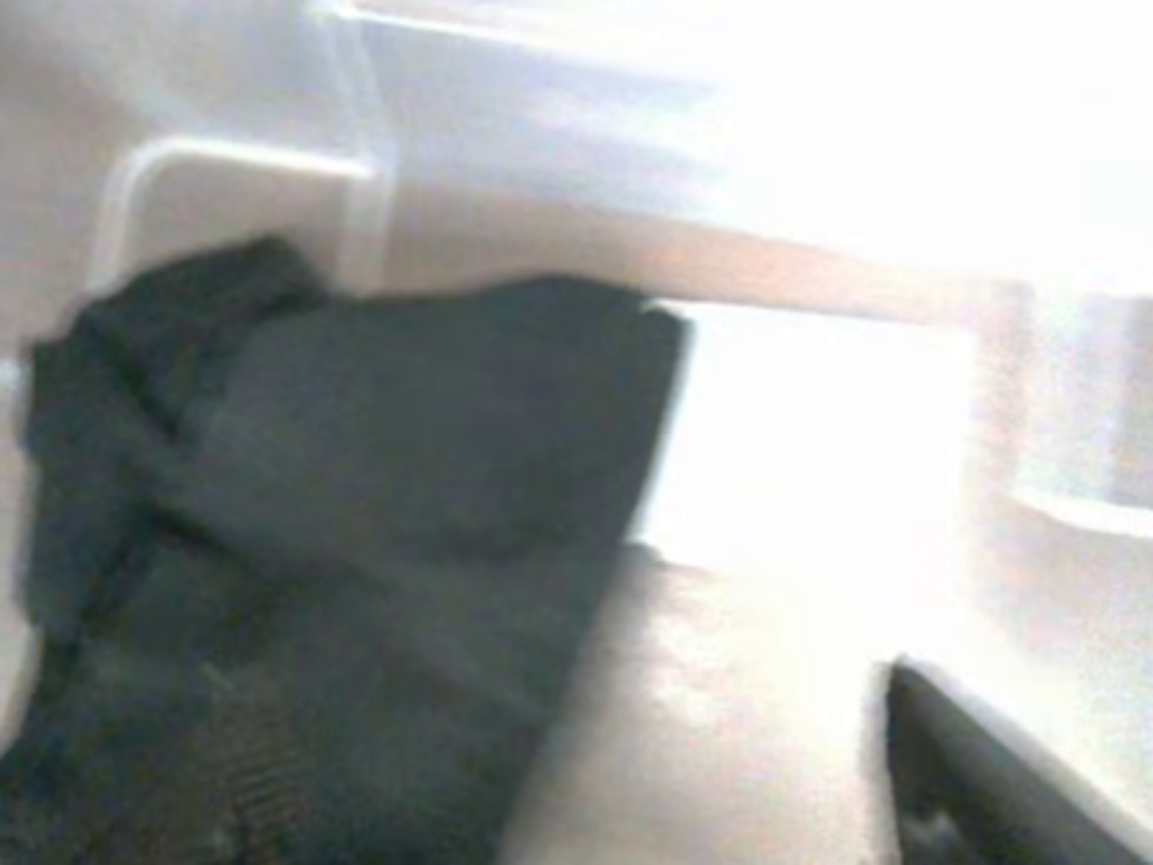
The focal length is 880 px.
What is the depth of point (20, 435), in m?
0.219
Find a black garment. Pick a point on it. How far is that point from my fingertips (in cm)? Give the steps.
Where the fingertips would meet: pixel (546, 721), depth: about 9.5 cm
Black garment: pixel (343, 473), depth: about 21.8 cm
Forward = object depth - fingertip depth = 21.8 - 9.5 = 12.3 cm
Right of the fingertips: about -5.1 cm
Down from the fingertips: about -1.6 cm
Distance = sqrt(forward^2 + right^2 + down^2) = sqrt(12.3^2 + (-5.1)^2 + (-1.6)^2) = 13.4 cm
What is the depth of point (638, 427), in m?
0.239
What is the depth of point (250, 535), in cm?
21.6
